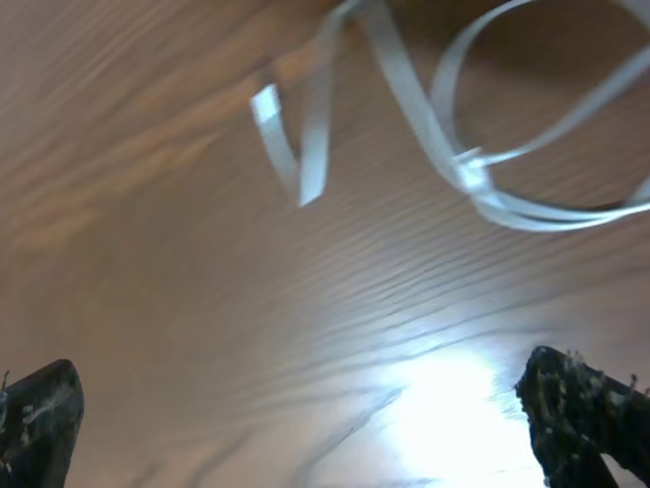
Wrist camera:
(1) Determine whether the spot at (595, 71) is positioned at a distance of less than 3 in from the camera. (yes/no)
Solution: No.
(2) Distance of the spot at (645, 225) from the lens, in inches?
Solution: 8.5 in.
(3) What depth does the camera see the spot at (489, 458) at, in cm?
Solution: 25.6 cm.
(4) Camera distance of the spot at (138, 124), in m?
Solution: 0.273 m.
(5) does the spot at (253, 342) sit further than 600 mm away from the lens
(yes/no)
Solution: No.
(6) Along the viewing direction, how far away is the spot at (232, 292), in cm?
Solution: 27.8 cm.
